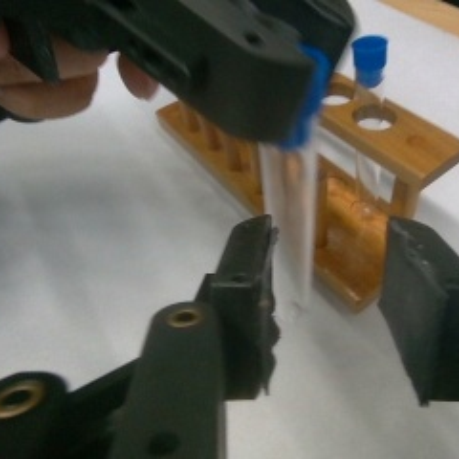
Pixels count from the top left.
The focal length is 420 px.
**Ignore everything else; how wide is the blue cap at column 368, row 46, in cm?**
1.4 centimetres

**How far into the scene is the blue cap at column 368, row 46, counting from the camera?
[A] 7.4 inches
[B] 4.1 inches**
[A]

